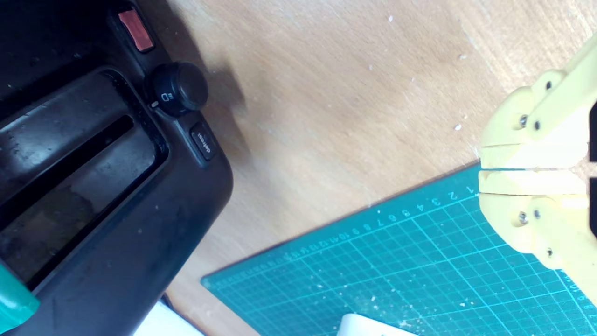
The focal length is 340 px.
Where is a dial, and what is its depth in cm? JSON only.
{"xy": [177, 88], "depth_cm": 23.0}
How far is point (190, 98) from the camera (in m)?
0.24
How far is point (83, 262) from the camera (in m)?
0.18
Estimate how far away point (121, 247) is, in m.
0.20
